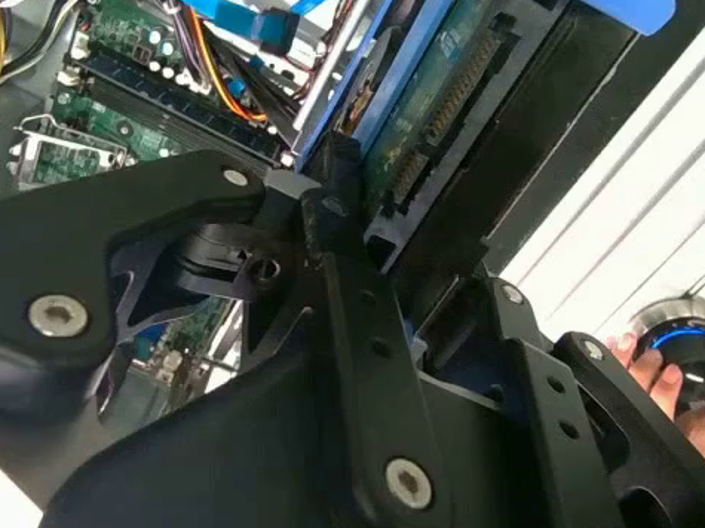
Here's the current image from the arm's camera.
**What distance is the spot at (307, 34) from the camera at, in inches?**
I'd say 14.1 inches.

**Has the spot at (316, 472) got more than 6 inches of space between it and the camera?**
No.

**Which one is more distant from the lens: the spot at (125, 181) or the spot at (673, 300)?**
The spot at (673, 300) is further.

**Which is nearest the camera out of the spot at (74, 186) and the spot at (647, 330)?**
Looks like the spot at (74, 186).

